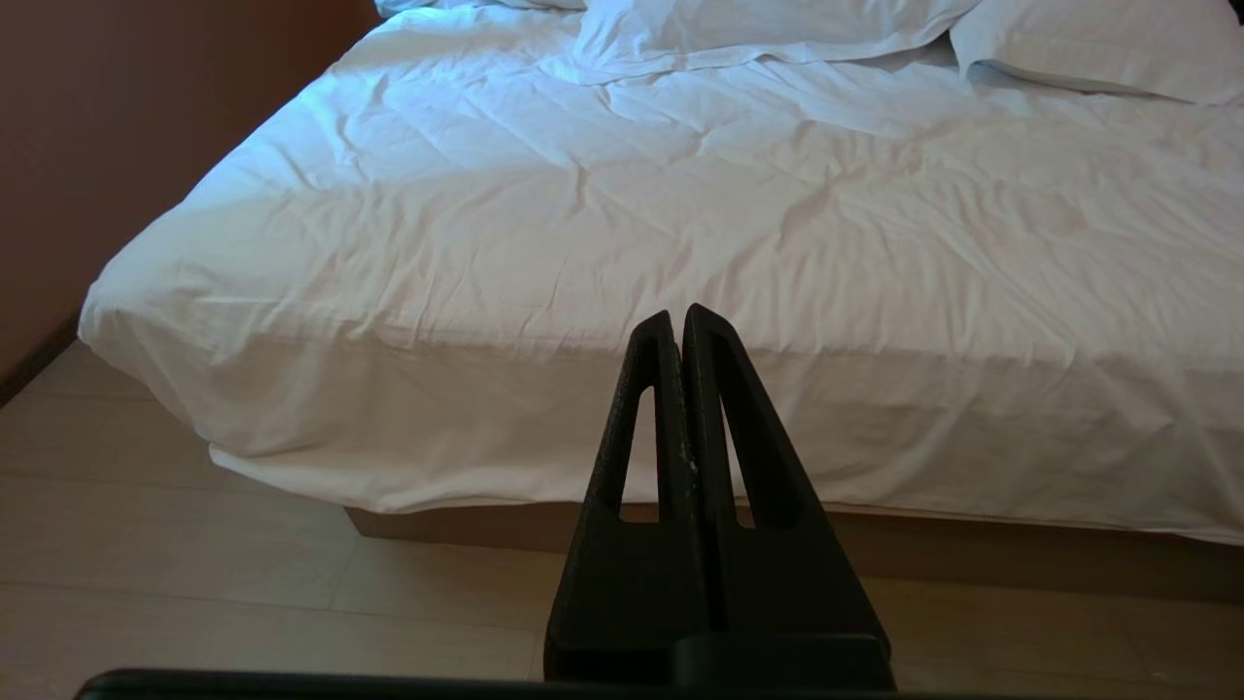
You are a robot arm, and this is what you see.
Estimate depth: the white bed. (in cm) about 68.1 cm
